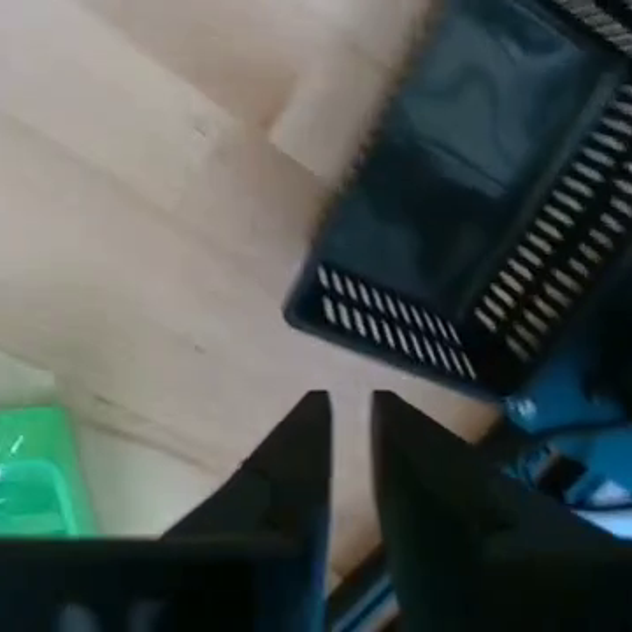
<question>Q: fingertip offset to the black basket at pixel x=559, y=107 in gripper frame?
a. 9.6 centimetres right / 5.3 centimetres down / 15.3 centimetres forward b. 9.6 centimetres right / 5.3 centimetres up / 15.3 centimetres forward c. 9.6 centimetres left / 5.3 centimetres down / 15.3 centimetres forward d. 9.6 centimetres left / 5.3 centimetres up / 15.3 centimetres forward</question>
<answer>b. 9.6 centimetres right / 5.3 centimetres up / 15.3 centimetres forward</answer>
